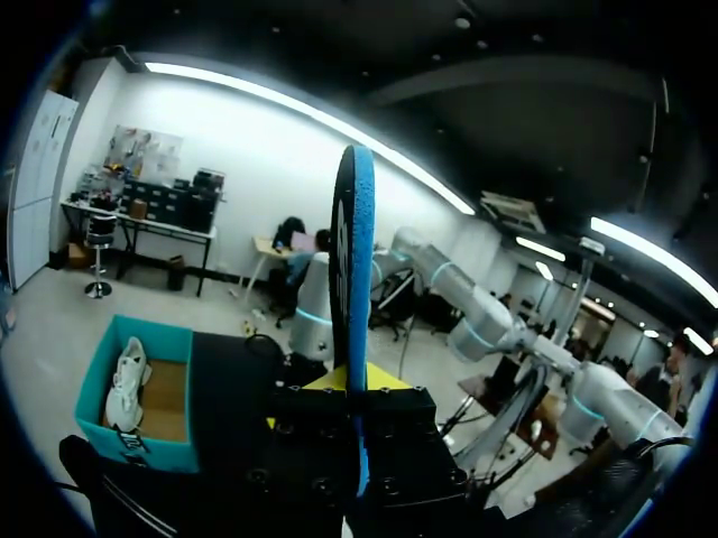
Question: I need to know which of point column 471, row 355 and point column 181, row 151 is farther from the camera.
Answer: point column 181, row 151

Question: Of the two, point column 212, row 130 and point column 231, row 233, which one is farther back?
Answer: point column 231, row 233

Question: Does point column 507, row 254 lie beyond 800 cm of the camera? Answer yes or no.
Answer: No

